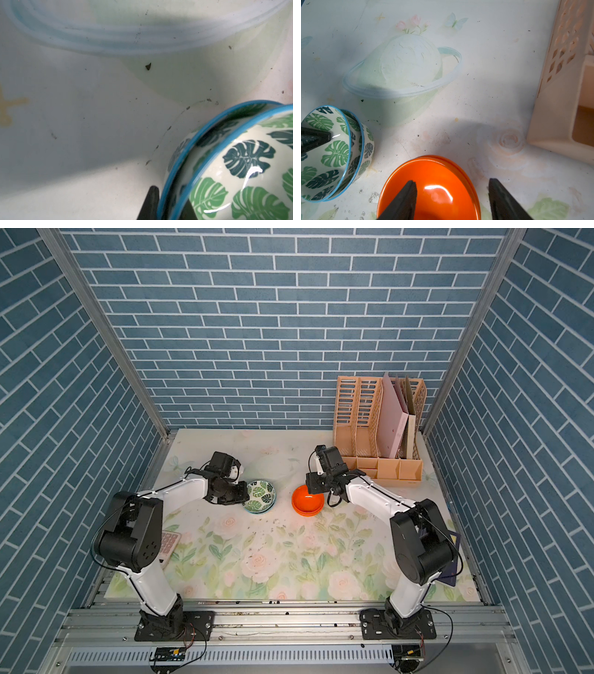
In the pointing direction, the distance still to close between the jaws and the tilted leaf-print bowl at 273,167 is 0.021 metres.
Measured sideways from the fingers, the position of the tilted leaf-print bowl at 273,167 is 0.082 metres to the right.
